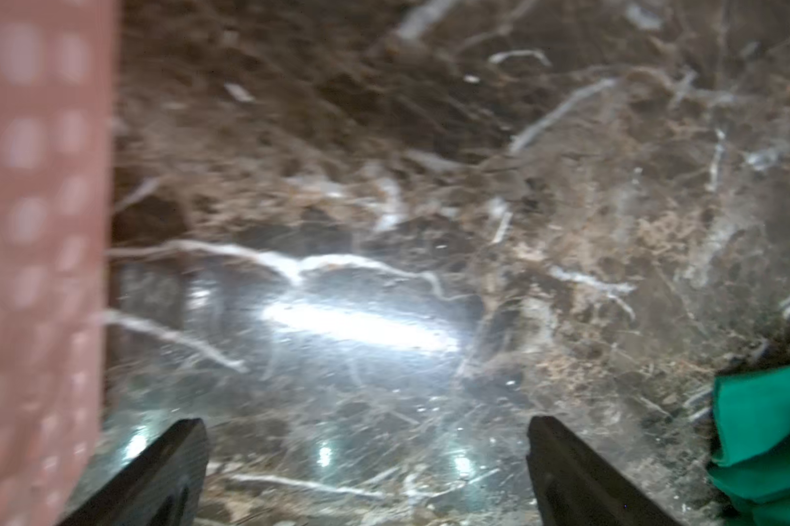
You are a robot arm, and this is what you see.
Question: Current distance from fingertips to the cloth at pixel [765, 486]?
Answer: 289 mm from the fingertips.

